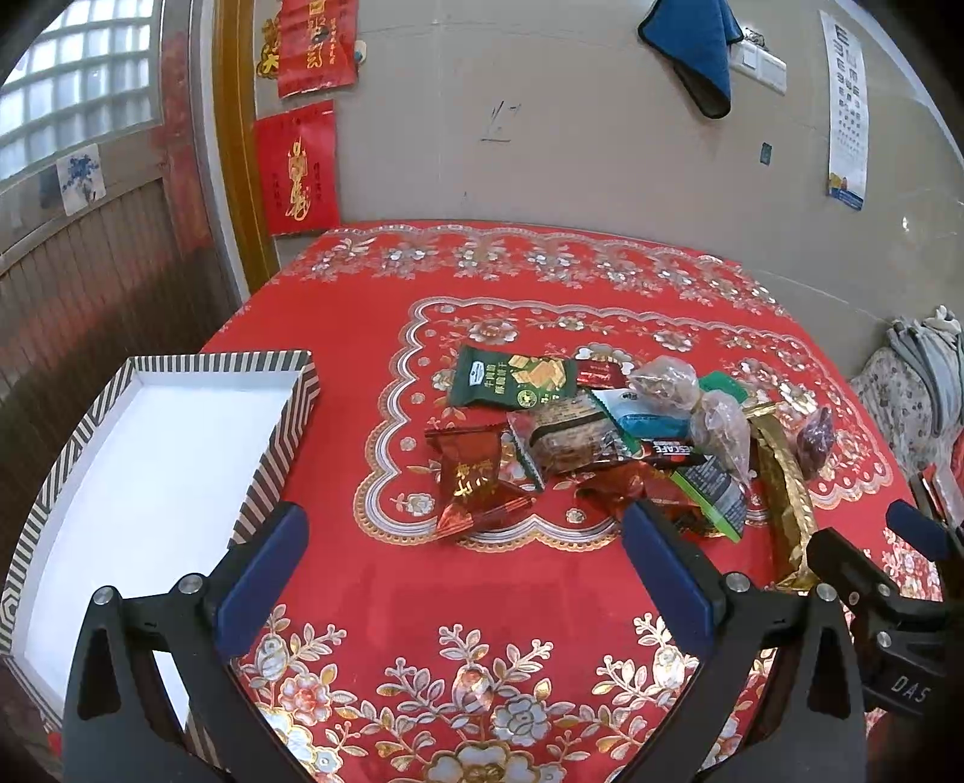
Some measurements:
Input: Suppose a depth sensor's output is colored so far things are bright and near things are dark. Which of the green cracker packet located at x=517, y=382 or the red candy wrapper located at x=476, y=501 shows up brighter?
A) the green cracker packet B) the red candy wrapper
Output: A
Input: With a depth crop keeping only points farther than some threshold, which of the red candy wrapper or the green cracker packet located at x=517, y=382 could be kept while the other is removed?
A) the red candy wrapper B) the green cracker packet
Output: B
